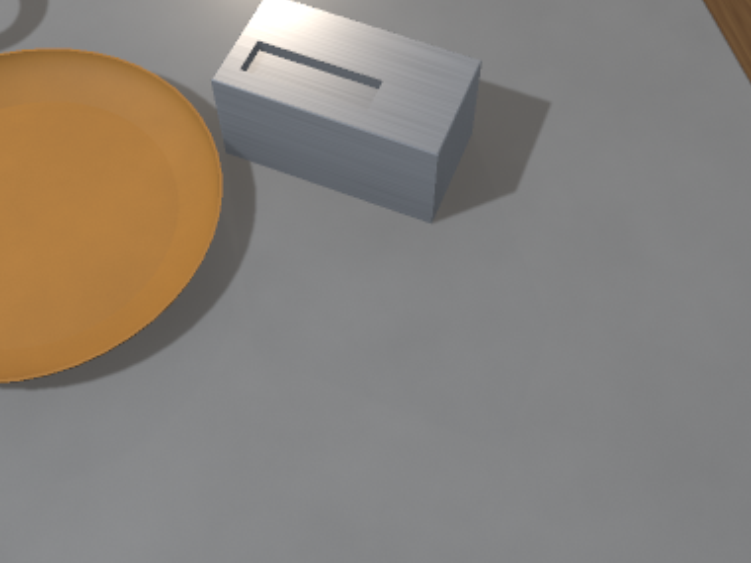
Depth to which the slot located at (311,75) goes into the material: 0.2in
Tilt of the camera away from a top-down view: 29 deg
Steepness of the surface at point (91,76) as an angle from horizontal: 33 deg
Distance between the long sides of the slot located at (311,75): 0.6in
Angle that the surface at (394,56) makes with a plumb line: 90 deg
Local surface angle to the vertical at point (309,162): 0 deg
